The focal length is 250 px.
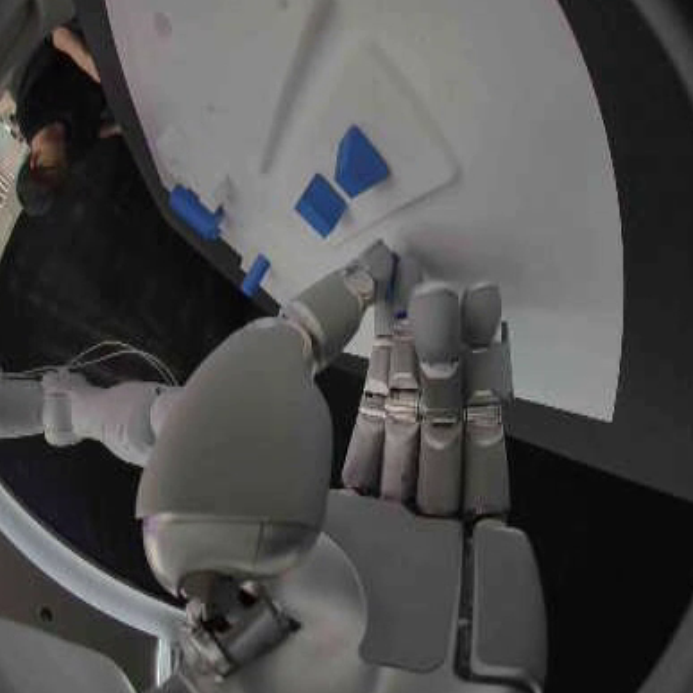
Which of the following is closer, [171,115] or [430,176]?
[430,176]

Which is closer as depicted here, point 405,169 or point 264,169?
point 405,169

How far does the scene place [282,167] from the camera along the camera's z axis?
122 millimetres

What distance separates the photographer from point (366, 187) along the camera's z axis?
81mm

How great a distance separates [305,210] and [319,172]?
1.8 cm

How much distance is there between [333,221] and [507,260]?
81 millimetres

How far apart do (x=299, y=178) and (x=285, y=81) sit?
4.9 centimetres

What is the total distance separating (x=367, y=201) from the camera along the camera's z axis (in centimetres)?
10.4

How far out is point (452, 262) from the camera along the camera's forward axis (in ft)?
0.378

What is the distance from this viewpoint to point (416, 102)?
0.209ft

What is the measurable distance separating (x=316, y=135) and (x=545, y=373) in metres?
0.170

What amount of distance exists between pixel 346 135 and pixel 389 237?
0.056 meters

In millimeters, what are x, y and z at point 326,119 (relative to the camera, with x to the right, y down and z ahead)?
(-7, -73, 82)

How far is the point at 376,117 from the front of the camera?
70 millimetres

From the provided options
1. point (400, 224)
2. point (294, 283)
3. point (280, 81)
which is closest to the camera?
point (280, 81)

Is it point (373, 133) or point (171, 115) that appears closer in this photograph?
point (373, 133)

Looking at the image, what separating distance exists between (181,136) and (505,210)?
0.710 ft

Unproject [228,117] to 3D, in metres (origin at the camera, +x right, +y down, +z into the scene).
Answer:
(-0.065, -0.105, 0.105)

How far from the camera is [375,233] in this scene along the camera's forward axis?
0.427ft

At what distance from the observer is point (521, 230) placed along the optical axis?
7.7cm

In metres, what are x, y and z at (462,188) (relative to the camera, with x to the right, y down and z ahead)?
(0.045, -0.048, 0.081)

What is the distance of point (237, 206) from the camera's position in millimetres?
195

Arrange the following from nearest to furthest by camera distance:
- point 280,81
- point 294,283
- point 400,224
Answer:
point 280,81, point 400,224, point 294,283
